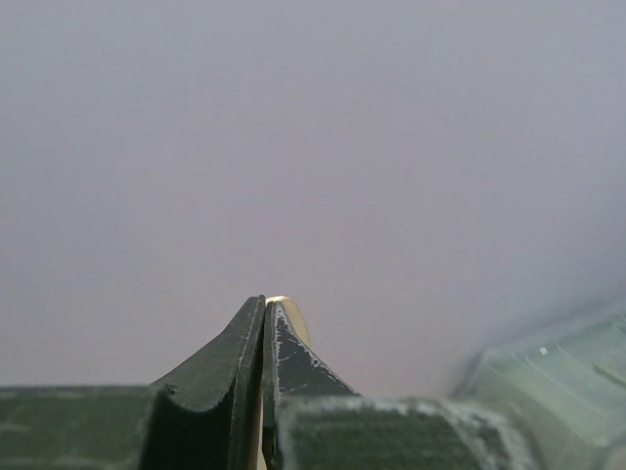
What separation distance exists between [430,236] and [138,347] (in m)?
0.36

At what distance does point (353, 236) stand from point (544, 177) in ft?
1.03

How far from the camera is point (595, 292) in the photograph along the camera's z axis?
2.657 feet

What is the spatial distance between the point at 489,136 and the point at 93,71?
437mm

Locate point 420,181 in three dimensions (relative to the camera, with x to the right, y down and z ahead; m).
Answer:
(0.124, -0.062, 0.500)

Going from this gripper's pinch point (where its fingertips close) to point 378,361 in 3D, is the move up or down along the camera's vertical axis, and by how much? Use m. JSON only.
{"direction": "down", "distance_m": 0.150}

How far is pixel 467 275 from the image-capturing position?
609 mm

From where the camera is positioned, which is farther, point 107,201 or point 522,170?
point 522,170

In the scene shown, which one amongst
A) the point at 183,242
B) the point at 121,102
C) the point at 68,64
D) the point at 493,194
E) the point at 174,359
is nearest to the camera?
the point at 68,64

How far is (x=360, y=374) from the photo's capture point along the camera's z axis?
0.58m

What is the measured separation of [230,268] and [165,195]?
0.332ft

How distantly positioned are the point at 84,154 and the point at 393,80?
0.30 metres

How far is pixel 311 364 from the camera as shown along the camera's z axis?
87 mm

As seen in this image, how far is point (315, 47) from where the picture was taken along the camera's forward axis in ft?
1.25

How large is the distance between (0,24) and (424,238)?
46.6cm

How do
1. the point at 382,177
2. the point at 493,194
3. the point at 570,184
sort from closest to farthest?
the point at 382,177
the point at 493,194
the point at 570,184

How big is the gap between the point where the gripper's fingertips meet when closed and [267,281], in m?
0.30

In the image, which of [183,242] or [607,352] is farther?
[607,352]

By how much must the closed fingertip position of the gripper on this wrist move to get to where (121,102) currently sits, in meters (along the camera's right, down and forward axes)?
(-0.133, -0.129, 0.173)

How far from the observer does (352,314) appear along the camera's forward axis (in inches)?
20.84

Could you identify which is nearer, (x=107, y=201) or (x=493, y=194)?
(x=107, y=201)

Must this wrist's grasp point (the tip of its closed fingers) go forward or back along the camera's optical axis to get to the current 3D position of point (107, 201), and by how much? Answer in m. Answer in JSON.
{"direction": "forward", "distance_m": 0.193}

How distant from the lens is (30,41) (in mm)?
279

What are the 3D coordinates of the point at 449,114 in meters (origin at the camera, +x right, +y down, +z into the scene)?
(0.152, -0.135, 0.482)

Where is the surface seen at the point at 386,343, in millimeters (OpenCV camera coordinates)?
(100, 148, 583)

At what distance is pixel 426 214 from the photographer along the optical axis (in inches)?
20.66

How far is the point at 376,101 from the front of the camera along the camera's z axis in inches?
17.00
